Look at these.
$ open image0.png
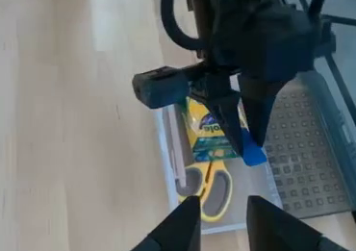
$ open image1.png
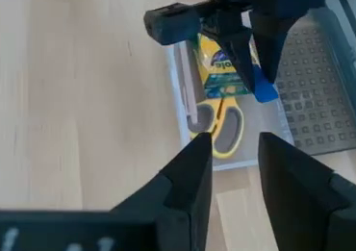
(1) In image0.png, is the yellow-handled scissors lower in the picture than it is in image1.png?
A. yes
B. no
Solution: A
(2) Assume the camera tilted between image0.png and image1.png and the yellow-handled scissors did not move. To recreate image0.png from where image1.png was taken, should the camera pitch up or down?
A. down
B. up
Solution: B
